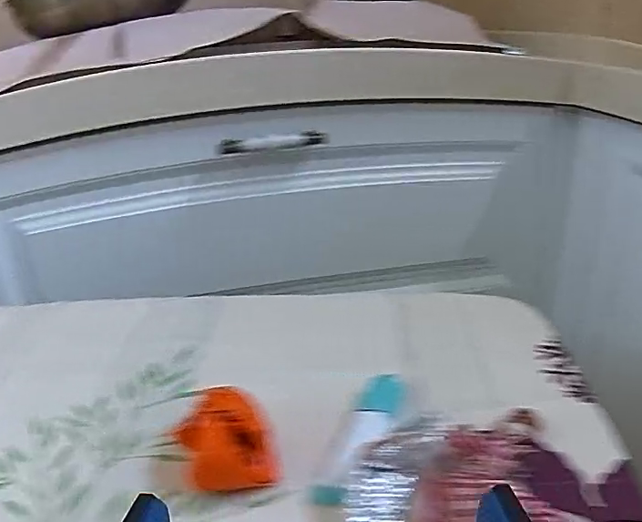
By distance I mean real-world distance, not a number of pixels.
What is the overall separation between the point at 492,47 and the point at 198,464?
66.4 centimetres

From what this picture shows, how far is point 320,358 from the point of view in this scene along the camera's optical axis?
1.096 feet

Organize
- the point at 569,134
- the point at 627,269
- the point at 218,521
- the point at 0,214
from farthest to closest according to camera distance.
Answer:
the point at 569,134
the point at 627,269
the point at 0,214
the point at 218,521

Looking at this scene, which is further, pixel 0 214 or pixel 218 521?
pixel 0 214

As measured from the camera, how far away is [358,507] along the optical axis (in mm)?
203

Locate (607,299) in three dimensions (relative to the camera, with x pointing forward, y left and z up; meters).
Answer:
(0.686, -0.387, -0.039)

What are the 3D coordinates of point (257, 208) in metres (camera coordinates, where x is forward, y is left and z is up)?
(0.644, 0.073, 0.062)

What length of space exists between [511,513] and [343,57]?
0.57 meters

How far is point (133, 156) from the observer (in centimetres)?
58.5

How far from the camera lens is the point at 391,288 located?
0.73 meters

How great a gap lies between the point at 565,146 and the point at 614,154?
0.09 metres

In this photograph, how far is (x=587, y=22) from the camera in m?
0.77

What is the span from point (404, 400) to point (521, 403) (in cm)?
6.5

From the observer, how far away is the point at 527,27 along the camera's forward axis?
3.059ft

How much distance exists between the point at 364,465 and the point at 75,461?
149 millimetres

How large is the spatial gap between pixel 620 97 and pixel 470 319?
41.8 cm

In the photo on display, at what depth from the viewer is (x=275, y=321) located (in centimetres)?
38.2

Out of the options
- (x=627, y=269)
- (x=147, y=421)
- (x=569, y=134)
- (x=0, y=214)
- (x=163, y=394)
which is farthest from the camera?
(x=569, y=134)

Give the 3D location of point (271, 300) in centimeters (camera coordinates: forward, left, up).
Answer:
(41.4, 3.6, -2.9)

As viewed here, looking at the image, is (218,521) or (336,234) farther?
(336,234)

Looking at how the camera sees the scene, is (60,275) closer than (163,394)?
No

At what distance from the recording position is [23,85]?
56.5 centimetres

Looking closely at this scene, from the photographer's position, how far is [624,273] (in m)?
0.65
